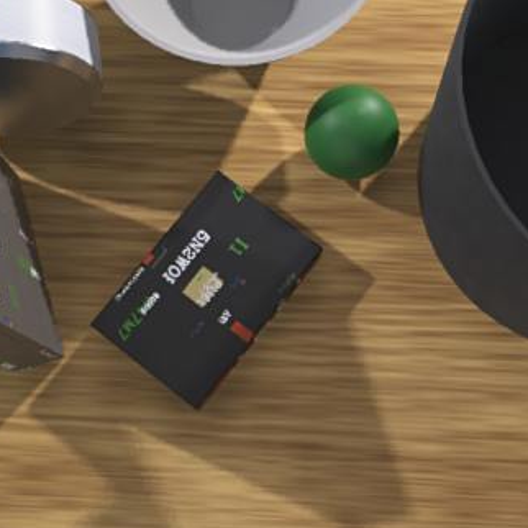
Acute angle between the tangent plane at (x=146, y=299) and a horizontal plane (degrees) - 0°
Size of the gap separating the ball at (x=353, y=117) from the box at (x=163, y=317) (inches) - 1.1 inches
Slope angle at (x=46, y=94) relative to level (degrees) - 90°
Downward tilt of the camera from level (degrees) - 77°
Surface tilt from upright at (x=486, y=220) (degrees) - 3°
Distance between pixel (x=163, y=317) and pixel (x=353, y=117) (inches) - 4.7 inches
